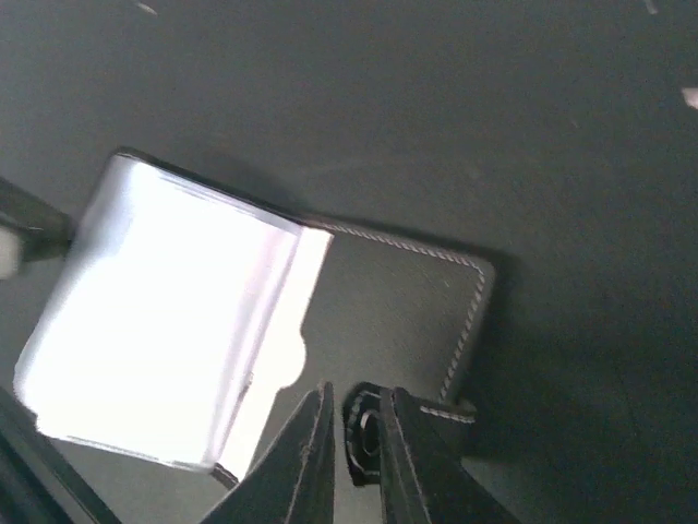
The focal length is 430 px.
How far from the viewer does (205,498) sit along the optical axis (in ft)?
0.529

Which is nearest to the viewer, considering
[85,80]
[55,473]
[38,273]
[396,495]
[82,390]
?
[396,495]

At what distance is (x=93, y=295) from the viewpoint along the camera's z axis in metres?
0.141

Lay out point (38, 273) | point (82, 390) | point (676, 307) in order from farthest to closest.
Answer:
1. point (38, 273)
2. point (82, 390)
3. point (676, 307)

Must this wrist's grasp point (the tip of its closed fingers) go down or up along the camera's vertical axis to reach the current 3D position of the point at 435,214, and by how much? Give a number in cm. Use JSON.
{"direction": "up", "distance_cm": 5.0}

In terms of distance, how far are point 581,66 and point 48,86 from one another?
0.298m

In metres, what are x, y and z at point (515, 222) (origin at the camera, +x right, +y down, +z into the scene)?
(0.056, -0.013, 0.139)

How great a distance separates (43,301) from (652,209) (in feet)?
0.893

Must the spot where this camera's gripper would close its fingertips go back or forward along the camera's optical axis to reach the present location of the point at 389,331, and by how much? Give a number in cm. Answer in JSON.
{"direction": "forward", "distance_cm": 5.0}

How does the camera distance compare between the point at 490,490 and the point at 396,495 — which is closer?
the point at 396,495

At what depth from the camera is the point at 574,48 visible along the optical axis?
0.473 ft

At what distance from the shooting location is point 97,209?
0.145 meters

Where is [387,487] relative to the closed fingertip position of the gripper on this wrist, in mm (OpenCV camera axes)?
(3, -4, -39)

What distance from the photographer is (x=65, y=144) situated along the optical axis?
9.68 inches

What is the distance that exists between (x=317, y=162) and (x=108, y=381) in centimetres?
11.1

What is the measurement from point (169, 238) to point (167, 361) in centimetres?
4.3

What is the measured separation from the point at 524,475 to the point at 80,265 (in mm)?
155

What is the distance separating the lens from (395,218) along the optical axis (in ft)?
0.512

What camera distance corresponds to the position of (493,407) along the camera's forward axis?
13.0 cm

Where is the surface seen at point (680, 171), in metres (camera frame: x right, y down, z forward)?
(0.099, -0.027, 0.124)

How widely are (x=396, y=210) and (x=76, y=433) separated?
13.3 cm

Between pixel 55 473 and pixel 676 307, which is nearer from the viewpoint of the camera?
pixel 676 307

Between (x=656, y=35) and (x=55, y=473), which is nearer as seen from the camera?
(x=656, y=35)

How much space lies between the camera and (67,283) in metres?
0.143

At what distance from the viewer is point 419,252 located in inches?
5.87

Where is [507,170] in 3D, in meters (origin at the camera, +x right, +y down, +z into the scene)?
(0.055, -0.031, 0.144)

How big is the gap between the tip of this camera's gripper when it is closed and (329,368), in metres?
0.053
